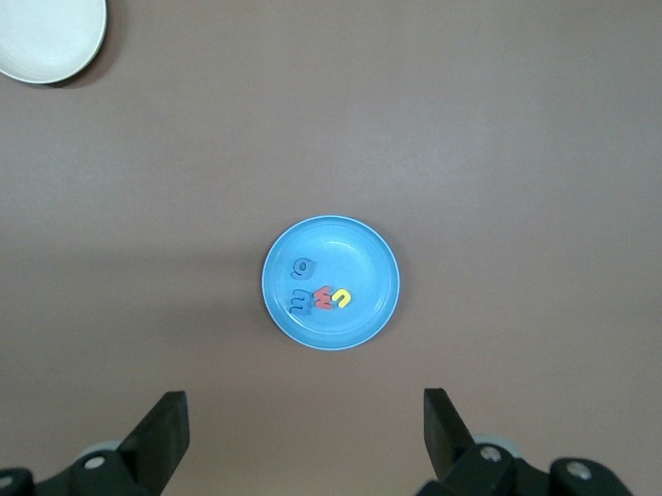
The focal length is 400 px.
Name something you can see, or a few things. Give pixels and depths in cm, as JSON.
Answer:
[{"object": "blue plate", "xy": [362, 311], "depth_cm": 59.1}]

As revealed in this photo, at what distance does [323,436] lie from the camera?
0.624 metres

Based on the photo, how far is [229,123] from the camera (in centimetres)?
57.1

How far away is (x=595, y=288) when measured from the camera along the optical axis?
0.586 m

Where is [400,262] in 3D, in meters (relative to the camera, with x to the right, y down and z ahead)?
(0.099, 0.019, 0.588)

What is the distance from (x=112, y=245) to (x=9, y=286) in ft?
0.581

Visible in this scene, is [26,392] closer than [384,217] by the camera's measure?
No

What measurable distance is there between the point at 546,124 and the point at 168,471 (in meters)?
0.611

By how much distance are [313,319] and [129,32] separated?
0.486 metres

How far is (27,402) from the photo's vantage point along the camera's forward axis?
63.0 cm

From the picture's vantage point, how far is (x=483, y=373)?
0.605m

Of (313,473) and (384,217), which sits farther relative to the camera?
(313,473)

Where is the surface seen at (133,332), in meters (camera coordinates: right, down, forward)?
(-0.306, 0.127, 0.611)

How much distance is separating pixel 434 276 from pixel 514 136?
0.747 feet

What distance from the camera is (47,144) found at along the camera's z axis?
0.580 meters

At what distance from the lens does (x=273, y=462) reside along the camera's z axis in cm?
63.2

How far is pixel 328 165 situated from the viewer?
57.4 cm
